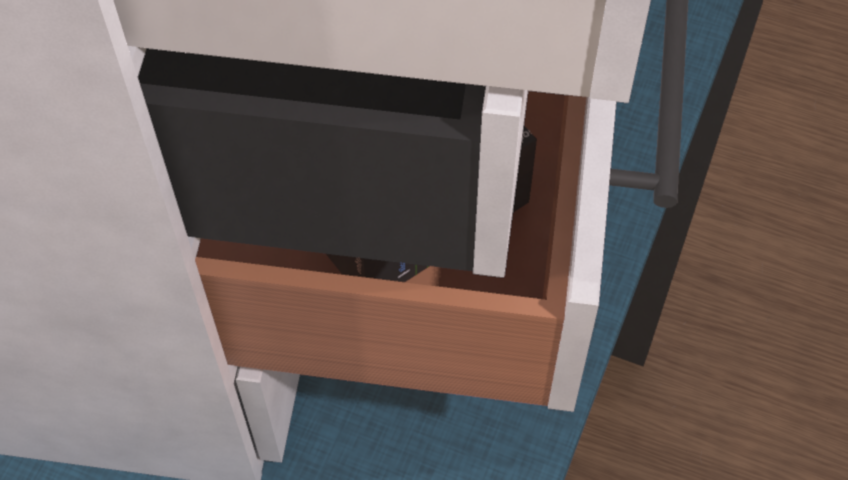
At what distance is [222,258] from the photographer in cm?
66.4

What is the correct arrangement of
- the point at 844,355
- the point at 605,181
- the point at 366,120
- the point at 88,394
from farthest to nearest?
the point at 844,355 → the point at 88,394 → the point at 605,181 → the point at 366,120

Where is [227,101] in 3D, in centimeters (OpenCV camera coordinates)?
(-6.7, -4.7, 45.6)

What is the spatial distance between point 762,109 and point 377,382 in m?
1.41

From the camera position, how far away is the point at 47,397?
2.189ft

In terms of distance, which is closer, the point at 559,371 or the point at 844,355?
the point at 559,371

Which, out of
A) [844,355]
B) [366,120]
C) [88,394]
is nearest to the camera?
[366,120]

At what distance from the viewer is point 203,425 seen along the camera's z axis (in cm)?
67.0

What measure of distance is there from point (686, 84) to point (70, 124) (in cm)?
52.8

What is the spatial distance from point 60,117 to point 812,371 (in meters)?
1.43

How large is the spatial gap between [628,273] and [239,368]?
27.0 centimetres

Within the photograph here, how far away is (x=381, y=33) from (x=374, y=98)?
15.9 centimetres

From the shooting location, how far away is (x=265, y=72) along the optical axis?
571 mm

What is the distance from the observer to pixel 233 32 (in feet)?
1.36

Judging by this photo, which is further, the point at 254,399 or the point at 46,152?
the point at 254,399

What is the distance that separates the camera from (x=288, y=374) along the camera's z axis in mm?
727

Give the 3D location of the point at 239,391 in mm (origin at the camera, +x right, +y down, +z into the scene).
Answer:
(-91, 75, 660)

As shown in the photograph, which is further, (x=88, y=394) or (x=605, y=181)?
(x=88, y=394)

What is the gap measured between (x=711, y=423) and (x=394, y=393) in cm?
99.5

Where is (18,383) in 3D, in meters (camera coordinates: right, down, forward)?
(-0.199, 0.070, 0.656)

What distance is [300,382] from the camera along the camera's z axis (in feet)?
2.54

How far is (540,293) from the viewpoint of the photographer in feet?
2.15

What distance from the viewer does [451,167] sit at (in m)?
0.46
